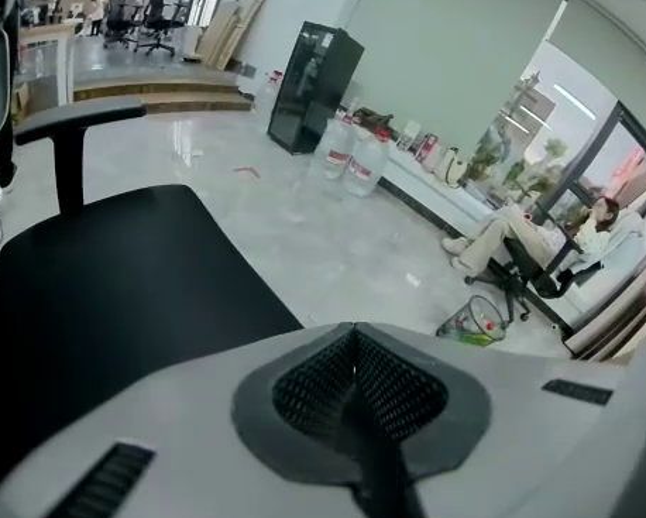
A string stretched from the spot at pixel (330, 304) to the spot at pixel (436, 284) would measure 77.1 cm.
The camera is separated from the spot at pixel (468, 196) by 159.9 cm.
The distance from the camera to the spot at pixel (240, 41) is 198.0 cm.
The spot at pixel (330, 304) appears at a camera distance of 94.4 cm.
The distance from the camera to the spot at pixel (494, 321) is 87.0 cm.
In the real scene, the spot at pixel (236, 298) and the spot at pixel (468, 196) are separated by 200.2 cm, point to point.
